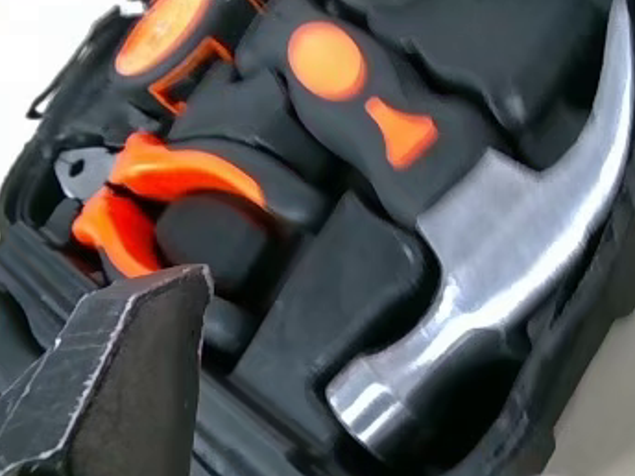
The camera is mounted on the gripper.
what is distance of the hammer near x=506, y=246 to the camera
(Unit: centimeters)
Looks like 14 cm.

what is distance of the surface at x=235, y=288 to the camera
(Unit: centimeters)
Looks like 19 cm.

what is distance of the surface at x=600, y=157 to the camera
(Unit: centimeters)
Looks like 14 cm.

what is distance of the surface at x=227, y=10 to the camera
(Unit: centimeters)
Looks like 25 cm.

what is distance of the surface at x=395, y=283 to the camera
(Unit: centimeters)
Looks like 16 cm.

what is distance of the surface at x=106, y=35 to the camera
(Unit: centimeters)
Looks like 30 cm.

